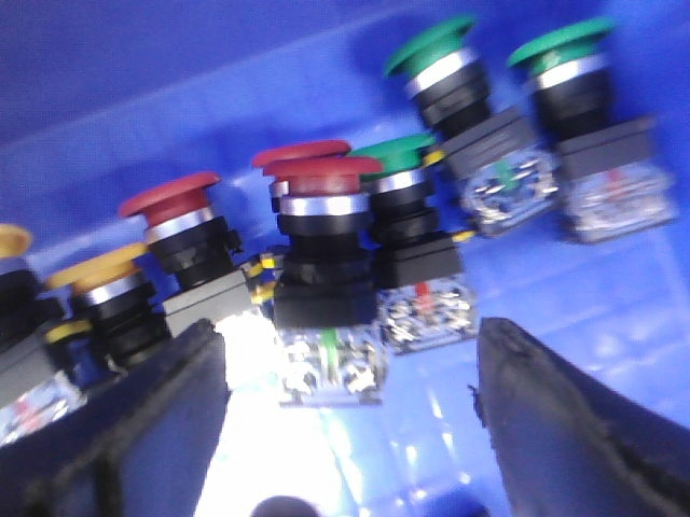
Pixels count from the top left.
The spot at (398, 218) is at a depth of 19 centimeters.
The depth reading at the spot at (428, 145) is 19 centimeters.
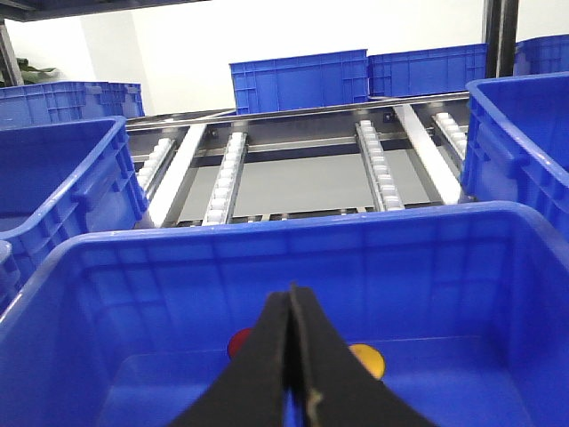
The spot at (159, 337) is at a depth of 48 centimeters.
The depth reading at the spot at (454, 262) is 41 centimeters.
